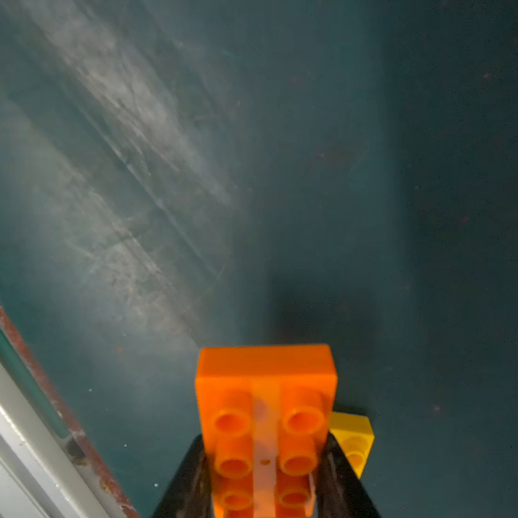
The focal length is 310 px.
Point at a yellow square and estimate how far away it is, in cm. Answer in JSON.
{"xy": [350, 427], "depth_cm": 12.7}
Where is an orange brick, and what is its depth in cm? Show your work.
Position in the image: (266, 390)
Opposite edges: (204, 442), (325, 438)
Span in pixels = √((325 - 204)² + (442 - 438)²) = 121 px
Physical span ≈ 3.0 cm
Distance = focal length × physical span / span in pixels = 310 × 3.0 / 121 = 7.7 cm
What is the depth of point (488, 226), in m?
0.10
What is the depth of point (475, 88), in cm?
9.2
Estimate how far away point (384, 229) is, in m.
0.11
